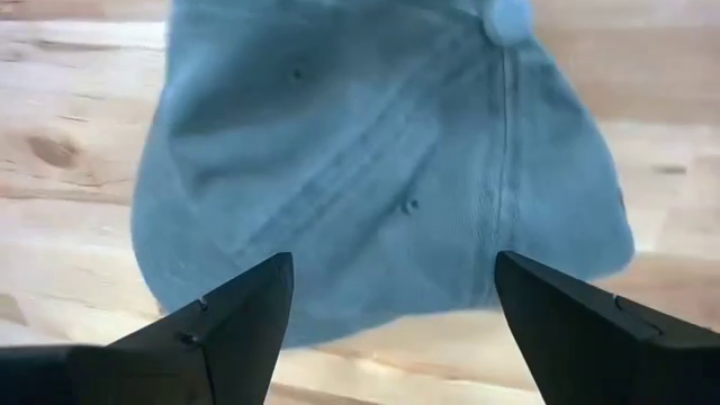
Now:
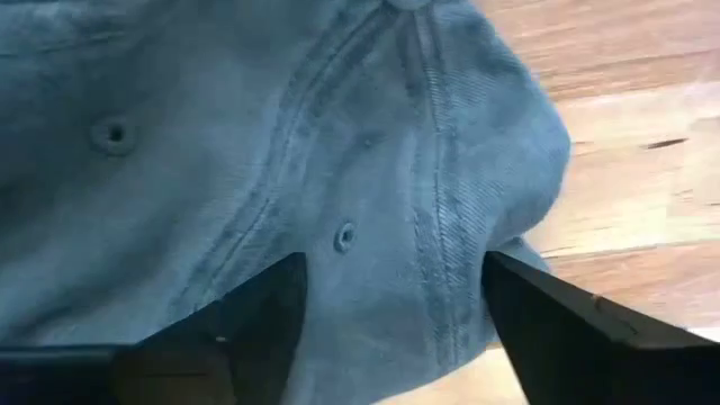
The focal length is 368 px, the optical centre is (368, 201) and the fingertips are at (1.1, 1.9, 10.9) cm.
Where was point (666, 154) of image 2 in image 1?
[670, 180]
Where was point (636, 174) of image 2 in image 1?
[644, 191]
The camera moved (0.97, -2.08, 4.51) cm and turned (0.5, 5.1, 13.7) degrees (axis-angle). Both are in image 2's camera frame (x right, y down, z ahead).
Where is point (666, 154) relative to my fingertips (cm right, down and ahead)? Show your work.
In image 1: (670, 180)
Lens distortion: small
Corrected for the turn = (670, 180) rotated by (-0.5, -5.1, -13.7) degrees = (607, 122)
Parallax in x = 607 - 666 = -59 px
Pixels from centre = 607 - 368 = 239 px
Depth = (focal length · move right - pixels from centre · move ahead) / parallax = (368 · 0.97 - 239 · 4.51) / (-59) = (356.96 - 1077.89) / (-59) = -720.93 / (-59) = 12.2 cm
Right of the camera = (x - centre x) · depth / focal length = (666 - 368) · 12.2 / 368 = 9.9 cm
Down from the camera = (y - centre y) · depth / focal length = (154 - 201) · 12.2 / 368 = -1.6 cm
From the fingertips = (right, down, depth) - fingertips = (9.9, -1.6, 12.2) - (1.1, 1.9, 10.9) = (8.8, -3.5, 1.3) cm
Would closing now pinch that exact spot? no
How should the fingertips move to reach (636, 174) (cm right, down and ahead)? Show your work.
In image 1: (644, 191)
Lens distortion: small
Corrected for the turn = (644, 191) rotated by (-0.5, -5.1, -13.7) degrees = (587, 137)
Parallax in x = 587 - 636 = -49 px
Pixels from centre = 587 - 368 = 219 px
Depth = (focal length · move right - pixels from centre · move ahead) / parallax = (368 · 0.97 - 219 · 4.51) / (-49) = (356.96 - 987.69) / (-49) = -630.73 / (-49) = 12.9 cm
Right of the camera = (x - centre x) · depth / focal length = (636 - 368) · 12.9 / 368 = 9.4 cm
Down from the camera = (y - centre y) · depth / focal length = (174 - 201) · 12.9 / 368 = -0.9 cm
From the fingertips = (right, down, depth) - fingertips = (9.4, -0.9, 12.9) - (1.1, 1.9, 10.9) = (8.3, -2.8, 2.0) cm
Would closing now pinch that exact spot? no
